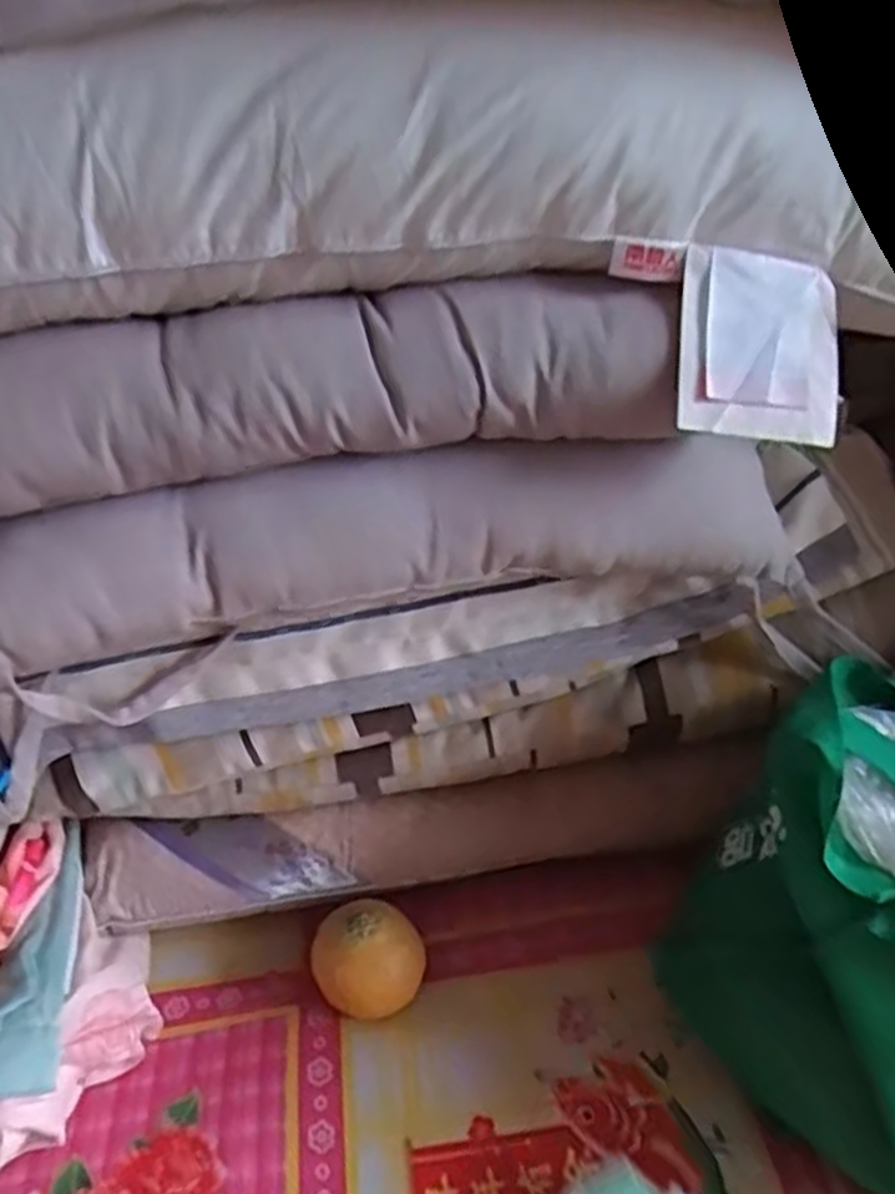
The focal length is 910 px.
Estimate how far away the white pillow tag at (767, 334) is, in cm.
41.3
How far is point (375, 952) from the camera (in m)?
0.528
